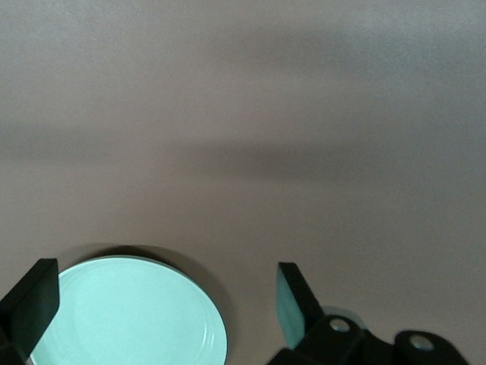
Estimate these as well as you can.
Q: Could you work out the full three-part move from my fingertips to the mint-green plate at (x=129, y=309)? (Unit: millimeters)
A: About 54 mm to the left, 134 mm down and 208 mm forward.
